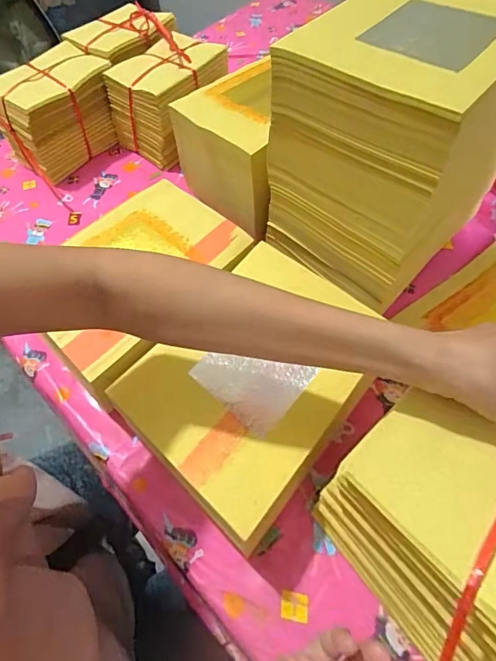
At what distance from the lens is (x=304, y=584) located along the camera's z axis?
427 mm

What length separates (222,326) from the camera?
30.6 cm

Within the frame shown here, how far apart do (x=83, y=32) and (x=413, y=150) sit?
0.61 meters

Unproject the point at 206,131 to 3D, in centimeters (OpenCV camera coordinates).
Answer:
(-5.0, -24.0, 48.5)

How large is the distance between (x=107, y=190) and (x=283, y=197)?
0.32 metres

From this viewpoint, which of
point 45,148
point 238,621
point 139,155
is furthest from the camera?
point 139,155

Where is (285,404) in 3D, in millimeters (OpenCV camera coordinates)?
(30, 58, 414)

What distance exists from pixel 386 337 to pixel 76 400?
1.129 feet

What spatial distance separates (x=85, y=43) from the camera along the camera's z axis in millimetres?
617

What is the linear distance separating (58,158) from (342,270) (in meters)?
0.46

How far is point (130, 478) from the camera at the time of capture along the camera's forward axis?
458 mm

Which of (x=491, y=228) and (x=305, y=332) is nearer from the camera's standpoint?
(x=305, y=332)

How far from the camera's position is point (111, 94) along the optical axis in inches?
23.36

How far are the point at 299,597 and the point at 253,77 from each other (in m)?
0.56

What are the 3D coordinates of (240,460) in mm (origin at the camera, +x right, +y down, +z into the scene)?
(-9, 97, 388)

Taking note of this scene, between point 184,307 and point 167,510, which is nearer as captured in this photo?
point 184,307

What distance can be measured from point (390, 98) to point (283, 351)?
0.646 feet

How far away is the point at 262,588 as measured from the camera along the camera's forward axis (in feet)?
1.40

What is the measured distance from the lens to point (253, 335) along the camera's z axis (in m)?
0.31

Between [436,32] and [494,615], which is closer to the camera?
[494,615]

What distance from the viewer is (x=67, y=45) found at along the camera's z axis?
612mm

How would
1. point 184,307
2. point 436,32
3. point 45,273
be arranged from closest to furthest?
point 45,273 → point 184,307 → point 436,32

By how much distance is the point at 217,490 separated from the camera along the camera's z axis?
37.4 cm
